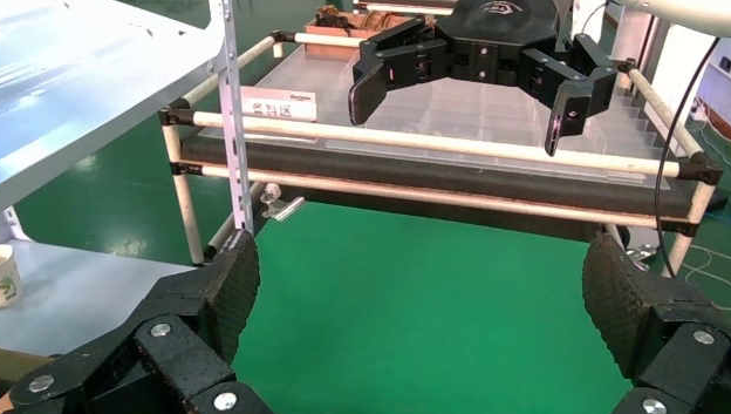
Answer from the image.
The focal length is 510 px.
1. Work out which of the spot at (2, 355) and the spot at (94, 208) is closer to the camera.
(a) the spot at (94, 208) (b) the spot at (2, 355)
b
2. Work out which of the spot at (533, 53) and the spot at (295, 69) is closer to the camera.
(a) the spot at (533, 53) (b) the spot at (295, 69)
a
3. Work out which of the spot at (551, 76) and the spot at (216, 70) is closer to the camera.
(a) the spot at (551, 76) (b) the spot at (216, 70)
a
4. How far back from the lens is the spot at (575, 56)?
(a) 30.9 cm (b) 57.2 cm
a
